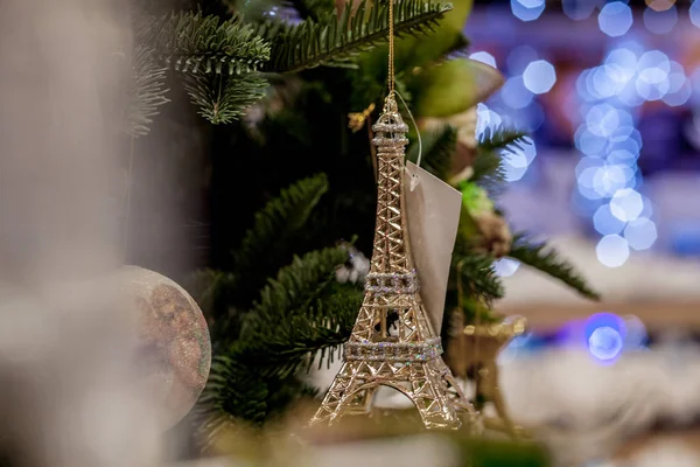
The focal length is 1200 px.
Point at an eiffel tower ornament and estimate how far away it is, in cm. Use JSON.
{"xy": [397, 307], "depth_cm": 53.7}
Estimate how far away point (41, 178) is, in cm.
35.6
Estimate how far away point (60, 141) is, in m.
0.356
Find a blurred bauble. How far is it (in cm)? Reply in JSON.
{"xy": [169, 342], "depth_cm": 45.8}
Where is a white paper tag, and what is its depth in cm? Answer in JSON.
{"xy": [432, 235], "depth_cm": 52.5}
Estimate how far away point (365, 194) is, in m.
0.626
